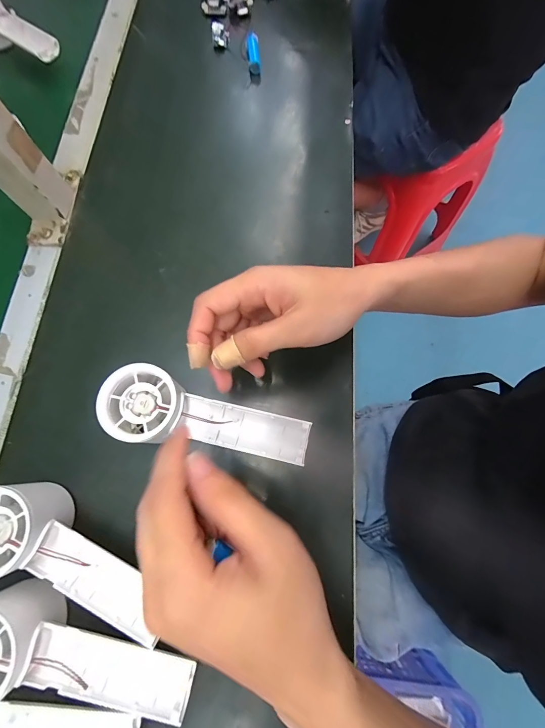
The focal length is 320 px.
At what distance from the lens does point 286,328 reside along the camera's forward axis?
0.205 metres

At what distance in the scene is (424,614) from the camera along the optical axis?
354mm

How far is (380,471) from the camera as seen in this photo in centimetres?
40.2

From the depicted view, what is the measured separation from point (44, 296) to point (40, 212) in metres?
0.090

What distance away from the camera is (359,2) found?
0.791 meters

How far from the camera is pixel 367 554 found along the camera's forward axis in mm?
393

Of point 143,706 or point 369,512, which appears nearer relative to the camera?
point 143,706

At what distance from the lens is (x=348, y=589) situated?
252 mm

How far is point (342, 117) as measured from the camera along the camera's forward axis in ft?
1.275

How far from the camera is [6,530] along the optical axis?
21.5cm

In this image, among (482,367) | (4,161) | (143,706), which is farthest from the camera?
(482,367)

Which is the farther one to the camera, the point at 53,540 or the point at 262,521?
the point at 53,540

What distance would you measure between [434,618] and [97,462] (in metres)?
0.398

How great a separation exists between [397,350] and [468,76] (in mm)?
507

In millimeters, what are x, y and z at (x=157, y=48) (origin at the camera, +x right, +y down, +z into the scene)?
(-153, -422, 423)

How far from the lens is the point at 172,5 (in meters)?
0.450

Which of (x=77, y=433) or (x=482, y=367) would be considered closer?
(x=77, y=433)

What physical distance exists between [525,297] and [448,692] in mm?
743

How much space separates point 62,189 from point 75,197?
0.66 inches

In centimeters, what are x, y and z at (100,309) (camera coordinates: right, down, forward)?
(-18.0, -5.7, 33.1)

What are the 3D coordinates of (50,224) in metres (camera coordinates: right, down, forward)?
(-0.236, -0.148, 0.335)

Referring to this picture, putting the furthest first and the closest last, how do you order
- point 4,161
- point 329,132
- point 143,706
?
point 329,132 → point 4,161 → point 143,706

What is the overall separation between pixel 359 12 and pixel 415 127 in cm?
48.4
